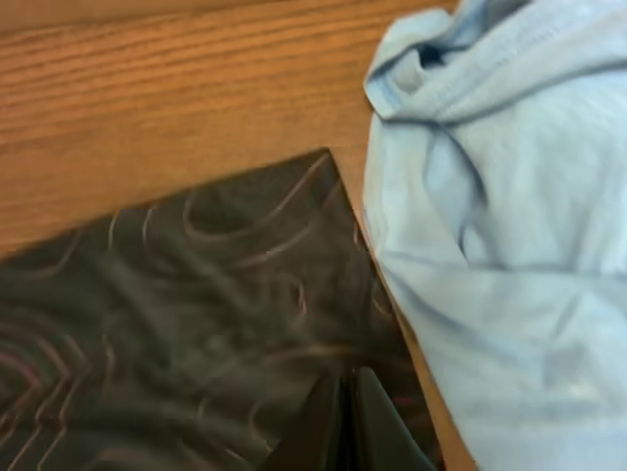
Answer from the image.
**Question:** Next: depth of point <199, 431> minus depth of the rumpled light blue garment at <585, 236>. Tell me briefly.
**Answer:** The gap is 47 millimeters.

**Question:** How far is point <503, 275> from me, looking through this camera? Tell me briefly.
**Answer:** Maybe 183 millimeters.

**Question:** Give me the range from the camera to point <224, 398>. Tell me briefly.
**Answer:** Around 216 millimeters.

